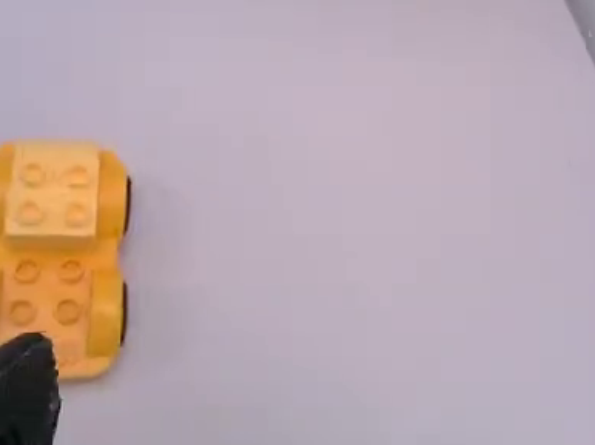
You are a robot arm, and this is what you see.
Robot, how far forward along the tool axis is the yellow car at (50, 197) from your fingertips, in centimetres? Estimated 12.8 centimetres.
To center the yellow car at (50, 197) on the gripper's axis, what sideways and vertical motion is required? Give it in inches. Shift 4.5 inches left and 1.9 inches down.
